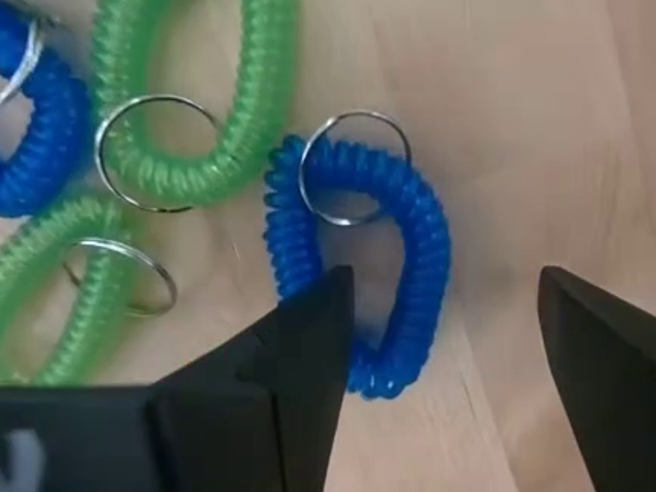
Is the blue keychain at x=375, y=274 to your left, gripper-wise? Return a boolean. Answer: true
